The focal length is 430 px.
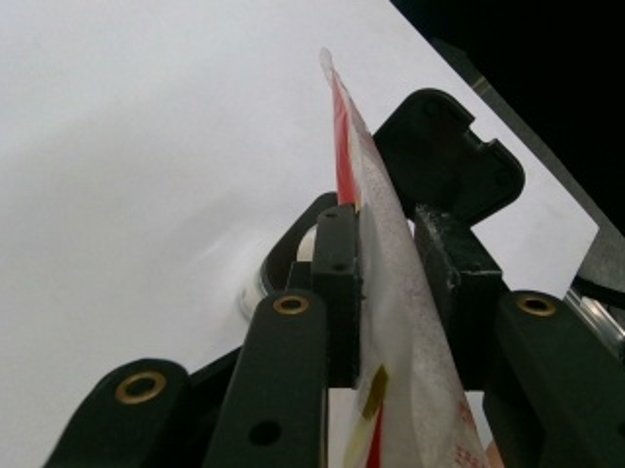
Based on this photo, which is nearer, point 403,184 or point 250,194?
point 403,184

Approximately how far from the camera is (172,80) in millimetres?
325

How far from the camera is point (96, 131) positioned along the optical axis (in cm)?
29.4

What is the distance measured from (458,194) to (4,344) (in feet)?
0.835

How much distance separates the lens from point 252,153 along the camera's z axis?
12.92 inches

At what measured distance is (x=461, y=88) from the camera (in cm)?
43.3

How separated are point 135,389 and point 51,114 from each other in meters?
0.286

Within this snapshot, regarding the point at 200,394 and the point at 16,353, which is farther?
the point at 16,353

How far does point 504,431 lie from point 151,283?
0.797 ft

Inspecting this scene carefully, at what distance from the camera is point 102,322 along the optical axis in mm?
258

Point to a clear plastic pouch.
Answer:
[389, 293]

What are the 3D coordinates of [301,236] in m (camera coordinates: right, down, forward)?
(-0.005, 0.002, 0.228)

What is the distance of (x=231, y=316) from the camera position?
0.931 ft

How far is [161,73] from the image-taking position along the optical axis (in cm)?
32.4

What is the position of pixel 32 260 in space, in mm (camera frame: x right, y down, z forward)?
(-162, 15, 257)

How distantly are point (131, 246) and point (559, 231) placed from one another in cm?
38.9

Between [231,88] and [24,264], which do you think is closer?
[24,264]

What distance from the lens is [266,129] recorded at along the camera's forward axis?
1.113 ft
